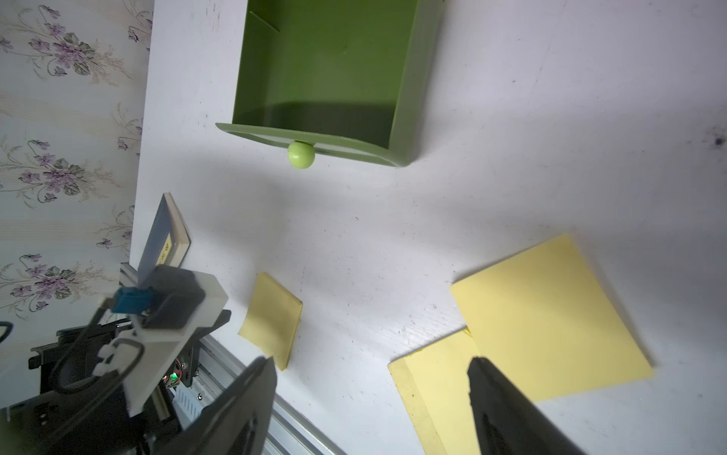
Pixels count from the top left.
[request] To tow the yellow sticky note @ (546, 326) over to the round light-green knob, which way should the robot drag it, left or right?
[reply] left
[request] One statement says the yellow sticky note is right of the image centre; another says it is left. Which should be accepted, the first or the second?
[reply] the first
